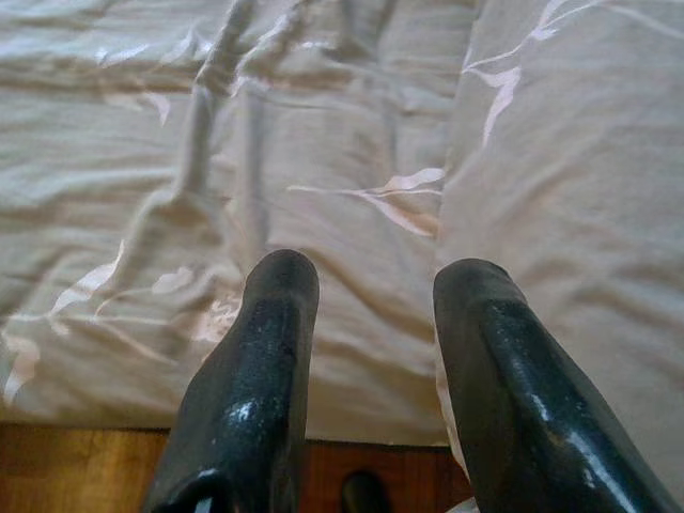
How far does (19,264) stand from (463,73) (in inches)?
15.26

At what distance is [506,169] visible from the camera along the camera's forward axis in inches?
11.04

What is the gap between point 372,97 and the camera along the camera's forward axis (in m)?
0.375

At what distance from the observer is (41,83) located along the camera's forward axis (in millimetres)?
385

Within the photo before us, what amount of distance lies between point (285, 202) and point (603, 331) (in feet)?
0.765

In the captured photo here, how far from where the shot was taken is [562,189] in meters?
0.234

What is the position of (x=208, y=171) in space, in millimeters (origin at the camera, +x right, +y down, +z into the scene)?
(-108, -69, 355)

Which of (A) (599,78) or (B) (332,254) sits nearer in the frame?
(A) (599,78)

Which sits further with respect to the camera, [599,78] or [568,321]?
[599,78]

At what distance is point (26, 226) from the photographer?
346 mm

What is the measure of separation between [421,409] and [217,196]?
0.228 meters

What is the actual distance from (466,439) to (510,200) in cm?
21.2

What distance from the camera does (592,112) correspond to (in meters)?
0.238

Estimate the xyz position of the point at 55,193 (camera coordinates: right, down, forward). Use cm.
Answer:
(-23.4, -5.1, 35.3)

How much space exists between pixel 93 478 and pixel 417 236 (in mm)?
671

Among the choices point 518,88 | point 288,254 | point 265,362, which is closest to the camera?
point 265,362

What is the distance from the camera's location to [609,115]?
0.768ft

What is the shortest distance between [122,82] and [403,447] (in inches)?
15.44

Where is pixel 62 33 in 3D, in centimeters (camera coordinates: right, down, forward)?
(-25.9, -20.8, 40.2)

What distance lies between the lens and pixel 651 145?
0.224 metres

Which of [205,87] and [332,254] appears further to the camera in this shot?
[205,87]

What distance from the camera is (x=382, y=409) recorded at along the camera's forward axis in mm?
320

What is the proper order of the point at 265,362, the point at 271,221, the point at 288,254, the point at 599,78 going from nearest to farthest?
the point at 265,362 → the point at 288,254 → the point at 599,78 → the point at 271,221
